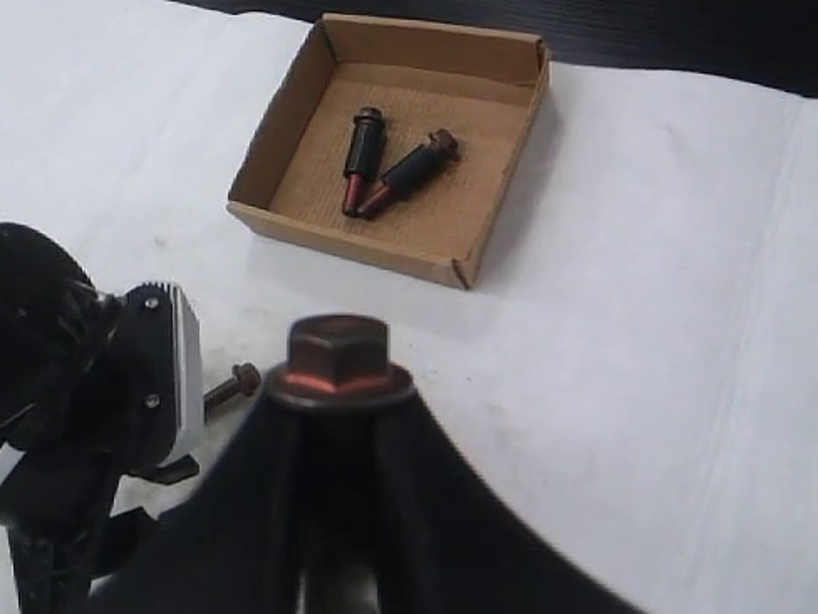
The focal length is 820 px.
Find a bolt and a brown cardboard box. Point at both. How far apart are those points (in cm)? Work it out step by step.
Bolt: pixel (245, 379), depth ≈ 46.5 cm
Brown cardboard box: pixel (465, 81), depth ≈ 53.0 cm
Offset in the image plane ≈ 22.4 cm
Depth offset = 53.0 − 46.5 = 6.5 cm
Straight-line distance = √(offset in the image plane² + depth offset²) = √(22.4² + 6.5²) = 23.3 cm
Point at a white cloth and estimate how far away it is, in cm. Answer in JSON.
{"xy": [647, 374], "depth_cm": 41.2}
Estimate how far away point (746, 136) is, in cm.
45.3
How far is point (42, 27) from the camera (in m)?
0.704
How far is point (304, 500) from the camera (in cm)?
10.4
